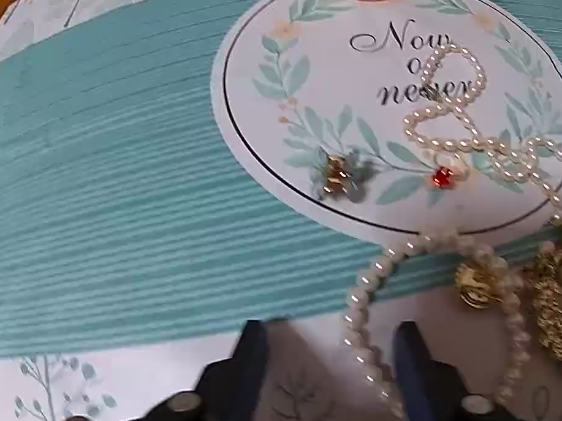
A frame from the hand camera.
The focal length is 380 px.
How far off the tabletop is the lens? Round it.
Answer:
0.13 metres.
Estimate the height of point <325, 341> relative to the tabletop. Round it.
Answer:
0.00 metres.
